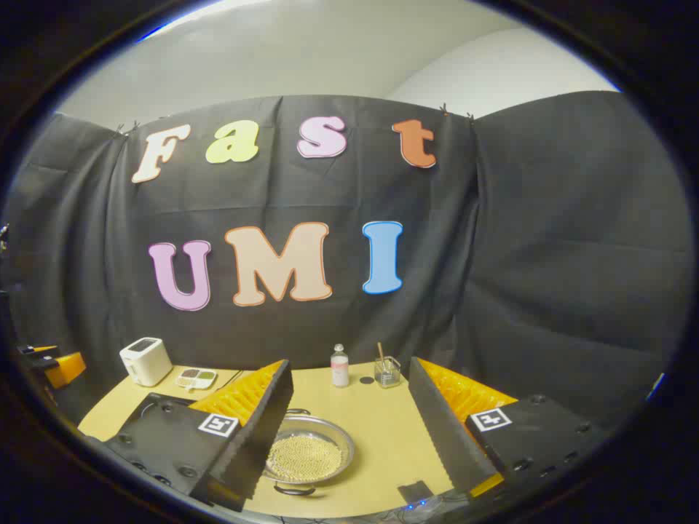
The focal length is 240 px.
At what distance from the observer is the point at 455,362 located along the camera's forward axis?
35.85 inches

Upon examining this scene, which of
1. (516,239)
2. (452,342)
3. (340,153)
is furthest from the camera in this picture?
(452,342)

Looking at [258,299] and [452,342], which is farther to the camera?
[452,342]

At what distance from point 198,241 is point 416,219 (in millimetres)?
846

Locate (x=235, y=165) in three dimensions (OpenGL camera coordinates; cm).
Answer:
(-42.1, 41.0, -72.0)

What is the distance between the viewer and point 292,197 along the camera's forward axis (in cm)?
77.6

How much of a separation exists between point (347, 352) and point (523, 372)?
70.0 centimetres

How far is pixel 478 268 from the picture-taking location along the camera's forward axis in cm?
87.6

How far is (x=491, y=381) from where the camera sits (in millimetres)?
679

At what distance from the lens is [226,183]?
71.9cm

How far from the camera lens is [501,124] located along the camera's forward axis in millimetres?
673

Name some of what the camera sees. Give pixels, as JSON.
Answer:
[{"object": "pot", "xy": [306, 457]}]

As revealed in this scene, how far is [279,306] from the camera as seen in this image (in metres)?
0.802

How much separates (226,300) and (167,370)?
0.487 meters

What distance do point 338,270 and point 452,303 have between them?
1.733 ft

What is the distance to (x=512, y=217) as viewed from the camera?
0.703m

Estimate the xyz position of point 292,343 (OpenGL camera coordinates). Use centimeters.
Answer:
(-22.0, -35.4, -82.6)

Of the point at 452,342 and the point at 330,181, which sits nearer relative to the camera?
the point at 330,181
